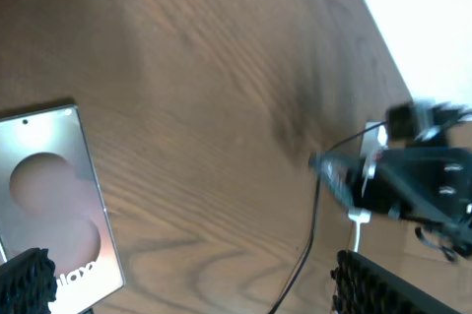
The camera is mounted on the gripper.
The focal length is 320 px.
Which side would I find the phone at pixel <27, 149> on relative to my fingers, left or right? My answer: left.
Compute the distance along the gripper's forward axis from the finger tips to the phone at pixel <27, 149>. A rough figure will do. Something like 13 centimeters.
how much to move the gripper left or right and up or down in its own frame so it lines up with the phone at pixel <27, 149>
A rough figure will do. It's 12 centimeters left and 2 centimeters down.
